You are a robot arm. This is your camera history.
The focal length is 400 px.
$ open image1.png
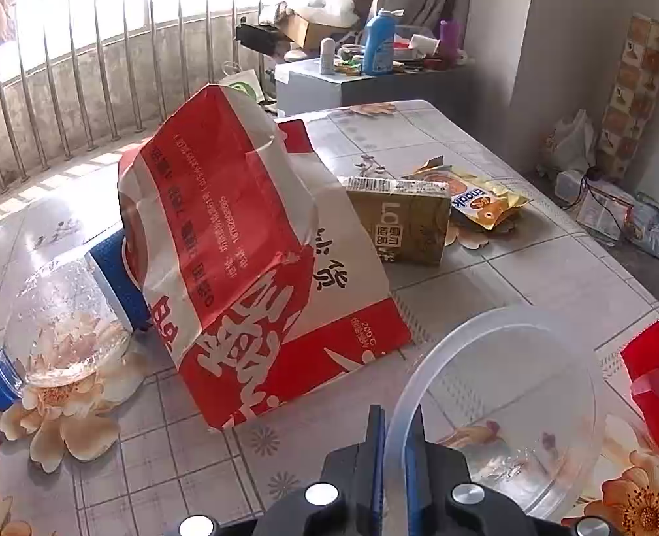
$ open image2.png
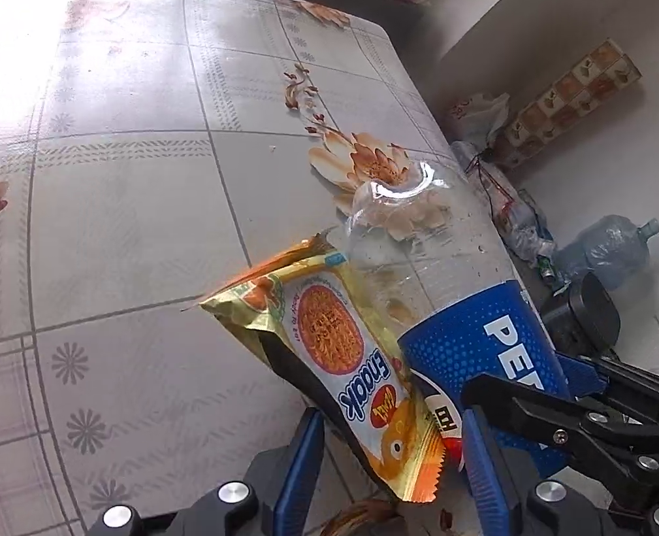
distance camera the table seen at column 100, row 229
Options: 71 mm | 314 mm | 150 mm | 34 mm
150 mm
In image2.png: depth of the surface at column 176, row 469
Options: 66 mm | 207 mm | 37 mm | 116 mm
116 mm
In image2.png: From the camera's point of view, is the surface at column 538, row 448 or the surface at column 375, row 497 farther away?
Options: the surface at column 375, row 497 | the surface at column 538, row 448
the surface at column 375, row 497
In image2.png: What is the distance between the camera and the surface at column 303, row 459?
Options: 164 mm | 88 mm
88 mm
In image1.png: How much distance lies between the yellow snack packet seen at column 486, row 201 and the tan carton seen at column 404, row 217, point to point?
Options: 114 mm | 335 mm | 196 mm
114 mm
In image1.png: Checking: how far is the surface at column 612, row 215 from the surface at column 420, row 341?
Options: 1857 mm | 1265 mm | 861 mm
1265 mm
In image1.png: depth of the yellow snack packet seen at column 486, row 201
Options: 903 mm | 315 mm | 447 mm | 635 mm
315 mm
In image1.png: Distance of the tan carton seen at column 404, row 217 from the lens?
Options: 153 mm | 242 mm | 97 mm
242 mm
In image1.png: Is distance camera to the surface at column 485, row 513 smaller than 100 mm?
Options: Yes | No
Yes
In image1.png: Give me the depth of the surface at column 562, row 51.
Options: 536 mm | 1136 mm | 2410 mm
1136 mm
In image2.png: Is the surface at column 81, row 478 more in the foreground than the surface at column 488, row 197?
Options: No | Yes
Yes
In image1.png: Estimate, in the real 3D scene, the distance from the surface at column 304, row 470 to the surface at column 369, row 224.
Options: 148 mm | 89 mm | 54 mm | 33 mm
148 mm
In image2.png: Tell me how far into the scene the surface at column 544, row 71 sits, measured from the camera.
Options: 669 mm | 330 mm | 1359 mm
1359 mm
